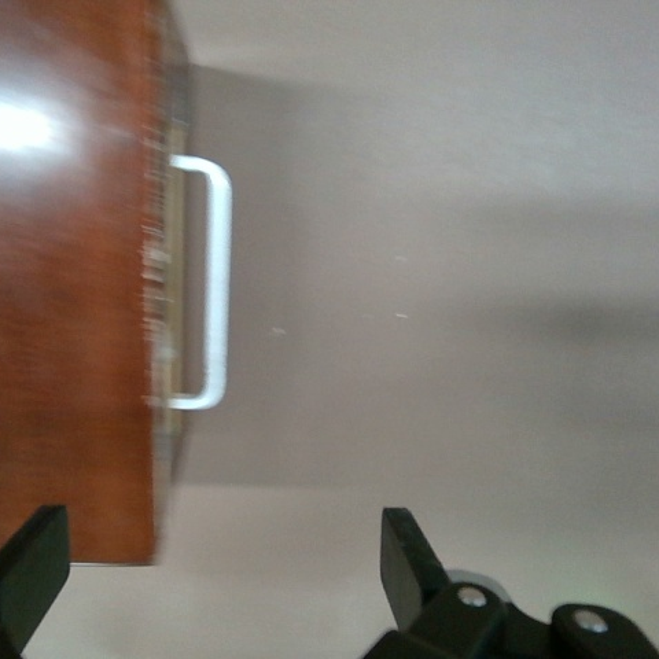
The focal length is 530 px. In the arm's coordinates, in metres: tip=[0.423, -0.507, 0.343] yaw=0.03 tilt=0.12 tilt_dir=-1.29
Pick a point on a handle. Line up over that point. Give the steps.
Handle: pixel (218, 236)
Spot straight below the gripper: (235, 324)
Offset right in the picture ≈ -0.006 m
Offset up in the picture ≈ 0.087 m
Picture right, in the arm's axes = (cos(yaw), sin(yaw)) = (cos(0.03), sin(0.03)) = (1.000, 0.030)
Picture up, in the arm's axes = (-sin(yaw), cos(yaw)) = (-0.030, 1.000)
Move = offset right × picture right + offset up × picture up = -0.006 × (1.000, 0.030) + 0.087 × (-0.030, 1.000) = (-0.009, 0.087) m
New position = tip + move = (0.423, -0.507) + (-0.009, 0.087) = (0.414, -0.420) m
Distance to move = √((-0.009)² + 0.087²) = 0.087 m
Already lined up (within 0.02 m)? 0.087 ≥ 0.02, so no
